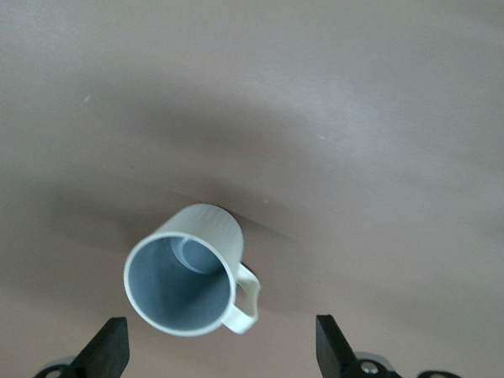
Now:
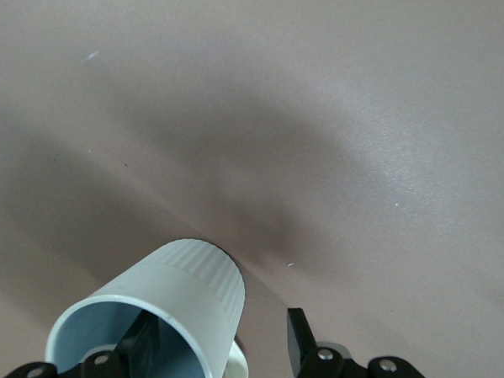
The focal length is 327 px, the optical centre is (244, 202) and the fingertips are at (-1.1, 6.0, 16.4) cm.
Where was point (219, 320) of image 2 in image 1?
[226, 243]
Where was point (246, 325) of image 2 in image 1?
[249, 254]
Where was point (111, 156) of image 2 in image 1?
[120, 164]
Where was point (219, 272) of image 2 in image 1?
[217, 216]
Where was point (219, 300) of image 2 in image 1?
[222, 230]
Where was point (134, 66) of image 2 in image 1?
[119, 97]
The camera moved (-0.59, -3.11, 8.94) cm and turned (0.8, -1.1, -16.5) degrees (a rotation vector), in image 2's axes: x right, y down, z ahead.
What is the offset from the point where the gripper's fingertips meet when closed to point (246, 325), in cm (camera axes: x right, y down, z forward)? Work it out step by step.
Match in image 1: (249, 254)
Lens distortion: small
With the camera's turn undone = (249, 254) rotated by (-0.8, 1.1, 16.5) degrees = (240, 259)
Parallax in y = 259 − 325 = -66 px
Pixels from centre = 259 − 202 = 57 px
Depth = (focal length × move down − pixels from centre × move ahead) / parallax = (327 × (-3.11) − 57 × 8.94) / (-66) = (-1016.97 − 509.58) / (-66) = -1526.55 / (-66) = 23.1 cm
Right of the camera = (x − centre x) × depth / focal length = (246 − 244) × 23.1 / 327 = 0.1 cm
Down from the camera = (y − centre y) × depth / focal length = (325 − 202) × 23.1 / 327 = 8.7 cm
From the fingertips = (right, down, depth) − fingertips = (0.1, 8.7, 23.1) − (-1.1, 6.0, 16.4) = (1.2, 2.7, 6.7) cm
Between the fingers? no
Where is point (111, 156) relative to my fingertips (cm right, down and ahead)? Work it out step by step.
Match in image 1: (120, 164)
Lens distortion: small
With the camera's turn undone = (120, 164) rotated by (-0.8, 1.1, 16.5) degrees = (142, 136)
Parallax in x = 142 − 111 = 31 px
Pixels from centre = 142 − 244 = -102 px
Depth = (focal length × move right − pixels from centre × move ahead) / parallax = (327 × (-0.59) − (-102) × 8.94) / 31 = (-192.93 − (-911.88)) / 31 = 718.95 / 31 = 23.2 cm
Right of the camera = (x − centre x) × depth / focal length = (111 − 244) × 23.2 / 327 = -9.4 cm
Down from the camera = (y − centre y) × depth / focal length = (156 − 202) × 23.2 / 327 = -3.3 cm
From the fingertips = (right, down, depth) − fingertips = (-9.4, -3.3, 23.2) − (-1.1, 6.0, 16.4) = (-8.3, -9.3, 6.8) cm
Between the fingers? no
